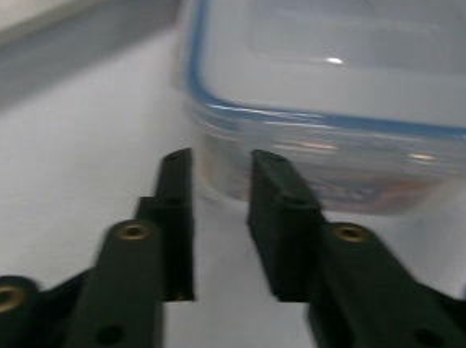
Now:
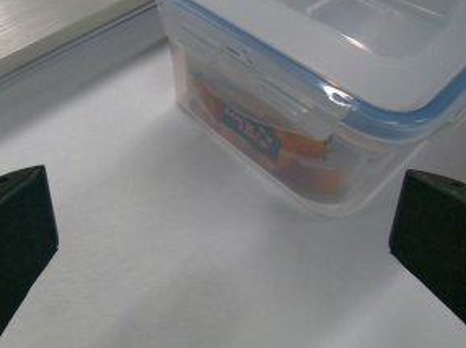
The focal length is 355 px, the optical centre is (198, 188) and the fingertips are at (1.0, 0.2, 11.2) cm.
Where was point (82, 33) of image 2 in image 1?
[94, 6]
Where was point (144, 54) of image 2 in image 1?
[152, 32]
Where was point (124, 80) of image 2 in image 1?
[134, 56]
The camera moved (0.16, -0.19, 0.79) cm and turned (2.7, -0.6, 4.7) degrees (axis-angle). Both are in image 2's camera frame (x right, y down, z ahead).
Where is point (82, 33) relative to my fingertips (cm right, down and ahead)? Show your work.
In image 1: (94, 6)
Lens distortion: small
Corrected for the turn = (94, 6) rotated by (-2.7, 0.6, -4.7) degrees = (87, 36)
Parallax in x = 87 - 82 = 5 px, too small to triangulate
Depth by eye: about 22.5 cm
Right of the camera: about -7.5 cm
Down from the camera: about -10.0 cm
Offset = (right, down, depth) - fingertips = (-7.5, -10.0, 22.5) - (1.0, 0.2, 11.2) = (-8.5, -10.2, 11.3) cm
Is that point where the fingertips would close? no
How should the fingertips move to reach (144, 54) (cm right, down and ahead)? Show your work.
In image 1: (152, 32)
Lens distortion: small
Corrected for the turn = (152, 32) rotated by (-2.7, 0.6, -4.7) degrees = (145, 56)
Parallax in y = 56 - 54 = 2 px, too small to triangulate
Depth by eye: about 22.6 cm
Right of the camera = (x - centre x) * depth / focal length = (144 - 198) * 22.6 / 355 = -3.4 cm
Down from the camera = (y - centre y) * depth / focal length = (54 - 188) * 22.6 / 355 = -8.5 cm
Offset = (right, down, depth) - fingertips = (-3.4, -8.5, 22.6) - (1.0, 0.2, 11.2) = (-4.4, -8.7, 11.4) cm
Is that point where the fingertips would close? no
